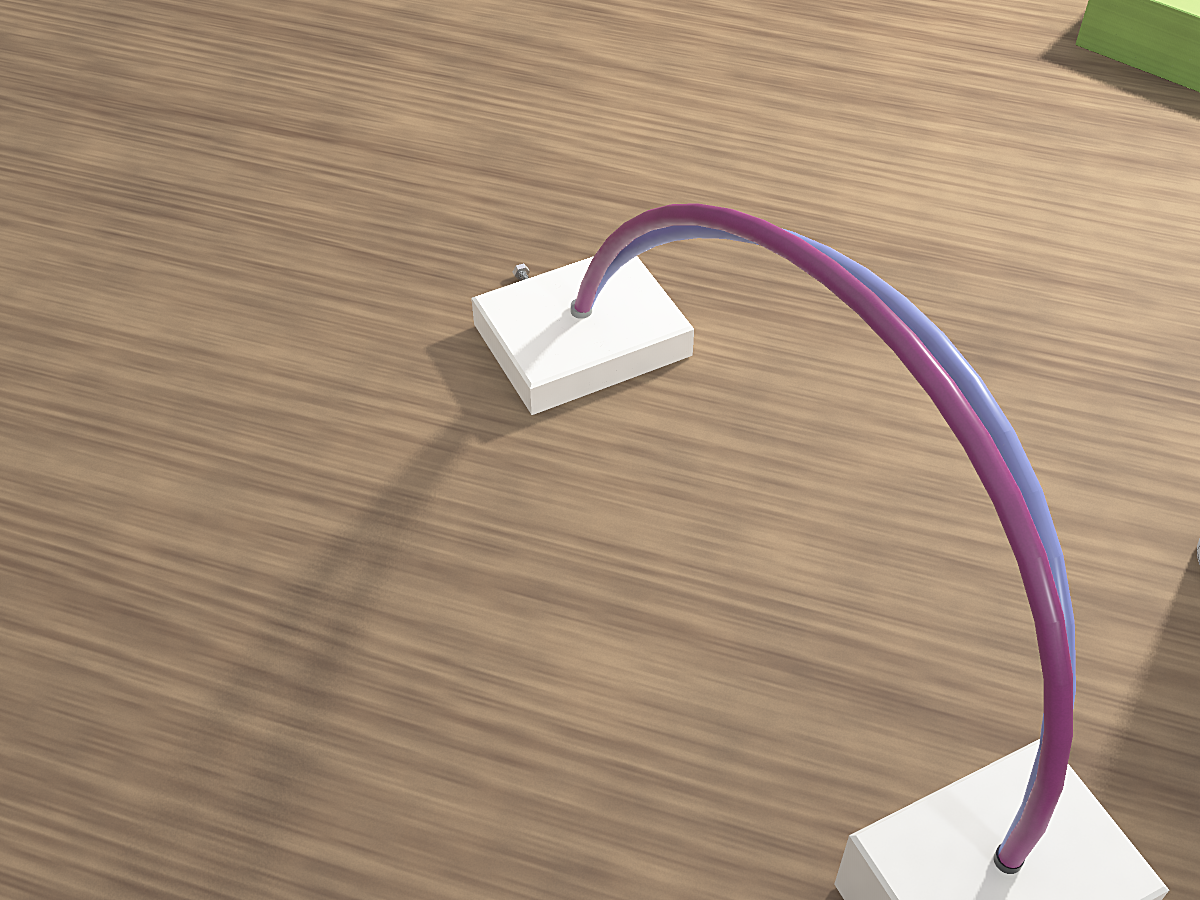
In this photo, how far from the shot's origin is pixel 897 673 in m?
0.710

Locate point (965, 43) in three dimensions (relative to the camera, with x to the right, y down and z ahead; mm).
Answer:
(290, -322, 1084)

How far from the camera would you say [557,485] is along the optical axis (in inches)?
31.21

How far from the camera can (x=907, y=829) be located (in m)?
0.594

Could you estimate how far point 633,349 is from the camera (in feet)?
2.717

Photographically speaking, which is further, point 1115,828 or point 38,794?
point 38,794

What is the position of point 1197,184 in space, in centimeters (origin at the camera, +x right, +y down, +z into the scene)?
(42.3, -18.8, 96.8)

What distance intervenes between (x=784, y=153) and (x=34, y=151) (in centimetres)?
54.8

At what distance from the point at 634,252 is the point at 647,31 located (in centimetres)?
39.8

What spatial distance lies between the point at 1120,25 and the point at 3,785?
0.927 meters

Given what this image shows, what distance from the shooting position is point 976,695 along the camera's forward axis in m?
0.701

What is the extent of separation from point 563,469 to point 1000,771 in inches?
12.03

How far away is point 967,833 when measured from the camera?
593 mm

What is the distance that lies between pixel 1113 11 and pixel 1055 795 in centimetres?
73.0

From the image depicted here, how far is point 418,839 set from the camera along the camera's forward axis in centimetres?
65.2

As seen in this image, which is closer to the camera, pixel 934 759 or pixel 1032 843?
pixel 1032 843

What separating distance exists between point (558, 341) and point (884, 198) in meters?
0.282

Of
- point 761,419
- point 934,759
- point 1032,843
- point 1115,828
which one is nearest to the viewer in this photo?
point 1032,843

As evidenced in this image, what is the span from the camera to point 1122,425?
0.820 metres

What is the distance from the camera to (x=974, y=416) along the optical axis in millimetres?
494

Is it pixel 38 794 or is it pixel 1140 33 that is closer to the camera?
pixel 38 794

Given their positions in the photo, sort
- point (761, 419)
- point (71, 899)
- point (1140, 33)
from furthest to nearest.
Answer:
point (1140, 33) > point (761, 419) > point (71, 899)

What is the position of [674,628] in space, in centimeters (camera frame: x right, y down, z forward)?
(4.0, 9.5, 72.8)
